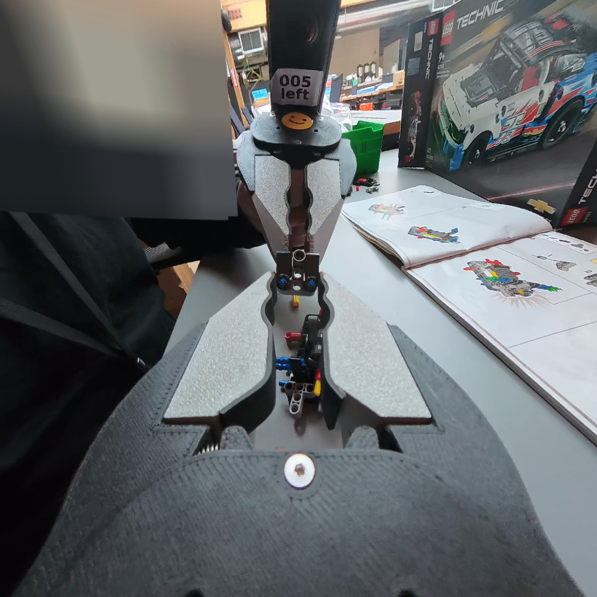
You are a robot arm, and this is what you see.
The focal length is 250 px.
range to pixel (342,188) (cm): 18
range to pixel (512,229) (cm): 31
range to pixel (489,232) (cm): 31
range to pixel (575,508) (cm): 12
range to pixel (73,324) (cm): 22
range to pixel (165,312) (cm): 35
